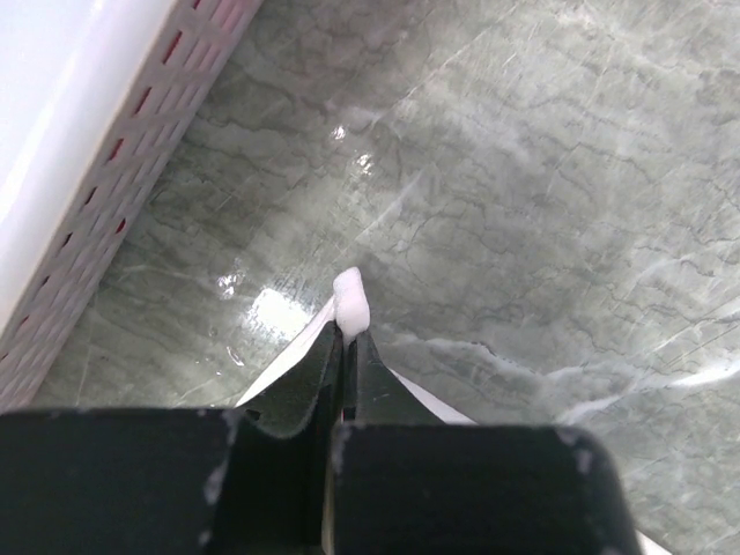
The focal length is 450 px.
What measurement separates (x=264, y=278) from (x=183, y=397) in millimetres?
57

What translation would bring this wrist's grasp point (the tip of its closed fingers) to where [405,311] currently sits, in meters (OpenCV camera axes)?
(0.018, -0.007, 0.002)

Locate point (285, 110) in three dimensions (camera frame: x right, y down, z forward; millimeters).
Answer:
(-26, -52, 139)

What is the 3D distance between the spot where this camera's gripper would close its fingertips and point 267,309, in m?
0.030

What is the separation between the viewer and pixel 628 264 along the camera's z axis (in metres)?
0.141

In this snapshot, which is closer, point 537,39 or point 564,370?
point 537,39

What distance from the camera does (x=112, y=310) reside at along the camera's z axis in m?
0.160

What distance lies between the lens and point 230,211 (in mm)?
148

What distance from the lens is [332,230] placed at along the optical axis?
14.7 cm

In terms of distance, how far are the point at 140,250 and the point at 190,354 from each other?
4.0 cm

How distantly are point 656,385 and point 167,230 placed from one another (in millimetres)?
172

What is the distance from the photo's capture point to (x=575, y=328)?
0.147 meters

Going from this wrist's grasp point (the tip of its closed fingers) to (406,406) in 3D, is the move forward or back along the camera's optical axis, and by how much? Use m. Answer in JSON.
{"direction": "back", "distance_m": 0.066}

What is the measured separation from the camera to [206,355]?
0.161 metres

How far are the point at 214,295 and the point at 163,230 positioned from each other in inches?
1.08

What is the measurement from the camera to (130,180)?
0.106 metres

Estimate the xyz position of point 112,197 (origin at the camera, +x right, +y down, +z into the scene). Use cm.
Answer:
(-5.7, -1.8, 9.9)

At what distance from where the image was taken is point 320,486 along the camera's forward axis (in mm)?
64

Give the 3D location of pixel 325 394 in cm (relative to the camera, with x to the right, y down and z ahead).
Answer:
(-0.8, 2.2, 8.8)

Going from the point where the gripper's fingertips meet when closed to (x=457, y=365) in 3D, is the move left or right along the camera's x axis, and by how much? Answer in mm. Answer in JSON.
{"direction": "right", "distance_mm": 36}

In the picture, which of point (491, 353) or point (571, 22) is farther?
point (491, 353)

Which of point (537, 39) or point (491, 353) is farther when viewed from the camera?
point (491, 353)

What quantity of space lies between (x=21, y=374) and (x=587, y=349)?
0.556 ft

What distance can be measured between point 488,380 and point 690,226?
0.258 feet

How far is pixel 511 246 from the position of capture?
0.143 m
